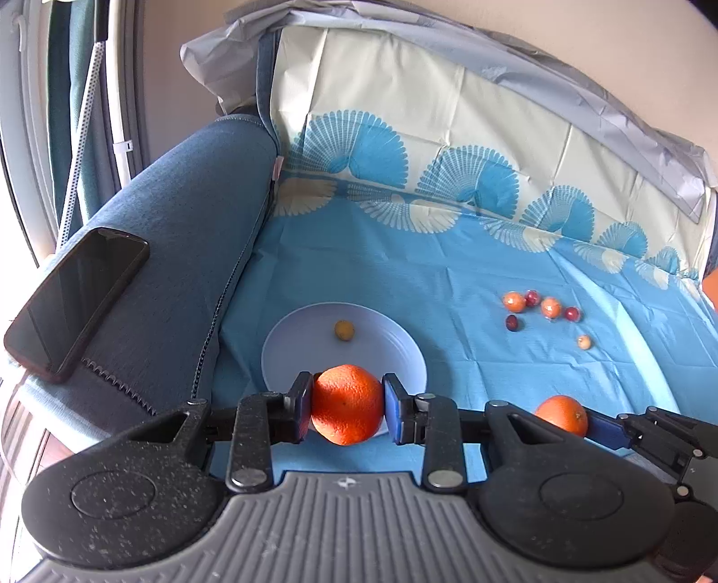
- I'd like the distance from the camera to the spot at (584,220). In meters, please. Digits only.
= 0.756
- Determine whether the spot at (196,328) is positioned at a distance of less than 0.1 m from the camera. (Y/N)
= N
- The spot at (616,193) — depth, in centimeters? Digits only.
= 70.3
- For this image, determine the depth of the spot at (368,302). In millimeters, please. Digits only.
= 509
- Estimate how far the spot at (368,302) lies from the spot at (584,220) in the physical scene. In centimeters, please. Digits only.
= 72.1
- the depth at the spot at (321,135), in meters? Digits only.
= 0.651
